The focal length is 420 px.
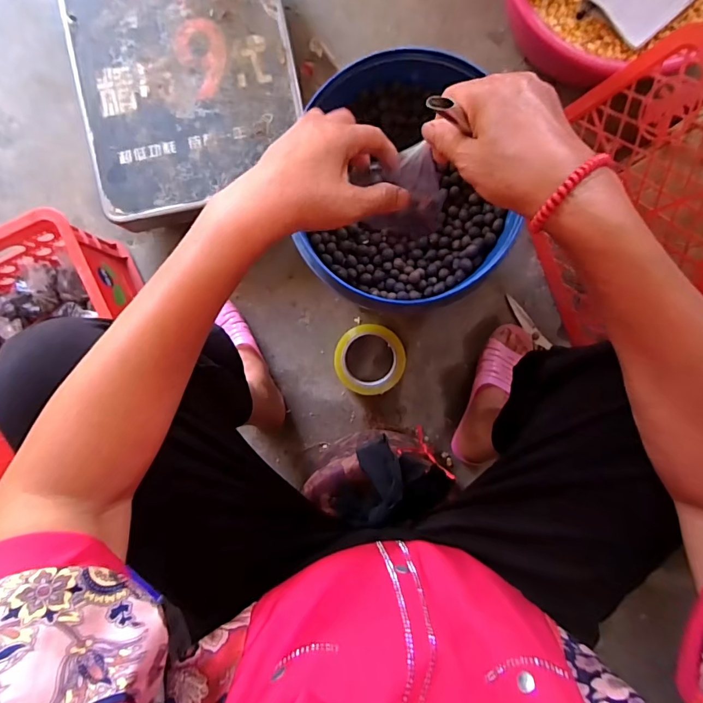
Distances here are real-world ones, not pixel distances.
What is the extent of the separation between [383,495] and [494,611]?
0.844 feet

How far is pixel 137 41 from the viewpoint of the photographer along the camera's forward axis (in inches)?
23.83

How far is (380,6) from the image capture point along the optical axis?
686 millimetres

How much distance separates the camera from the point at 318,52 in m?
0.66

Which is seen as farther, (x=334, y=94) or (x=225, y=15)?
(x=225, y=15)

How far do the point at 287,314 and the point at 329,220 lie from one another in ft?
1.43

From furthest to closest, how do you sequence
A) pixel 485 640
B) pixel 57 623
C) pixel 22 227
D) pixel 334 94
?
1. pixel 22 227
2. pixel 334 94
3. pixel 485 640
4. pixel 57 623

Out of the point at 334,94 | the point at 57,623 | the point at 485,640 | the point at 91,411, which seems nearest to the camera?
the point at 57,623

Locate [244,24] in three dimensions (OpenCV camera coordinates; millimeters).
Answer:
(-152, -464, 598)

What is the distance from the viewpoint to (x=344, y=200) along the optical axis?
11.12 inches

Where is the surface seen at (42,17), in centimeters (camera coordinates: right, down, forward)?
(-50.8, -55.0, 69.4)

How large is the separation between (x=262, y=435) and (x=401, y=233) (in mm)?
408

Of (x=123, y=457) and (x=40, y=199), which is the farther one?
(x=40, y=199)

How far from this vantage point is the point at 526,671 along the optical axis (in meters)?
0.23

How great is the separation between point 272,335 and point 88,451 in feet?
1.59

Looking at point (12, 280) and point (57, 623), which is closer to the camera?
point (57, 623)

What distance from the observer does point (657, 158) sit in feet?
1.76

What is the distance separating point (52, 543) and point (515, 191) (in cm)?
31.3

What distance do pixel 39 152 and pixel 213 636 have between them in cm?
80.4

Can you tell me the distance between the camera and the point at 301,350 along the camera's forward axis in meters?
0.71

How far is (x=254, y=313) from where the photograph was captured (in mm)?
711

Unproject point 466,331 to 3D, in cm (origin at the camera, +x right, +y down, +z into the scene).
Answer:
(19.0, -3.4, 69.5)

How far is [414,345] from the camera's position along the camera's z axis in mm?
700
